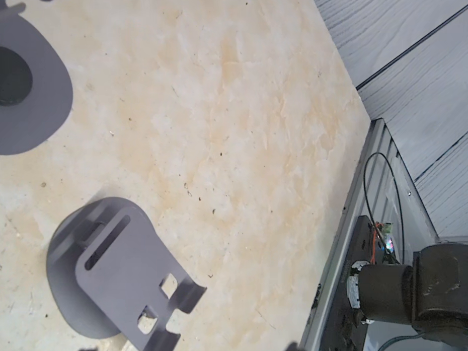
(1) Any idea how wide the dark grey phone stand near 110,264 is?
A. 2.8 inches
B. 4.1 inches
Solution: B
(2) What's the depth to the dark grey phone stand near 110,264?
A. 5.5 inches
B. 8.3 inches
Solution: B
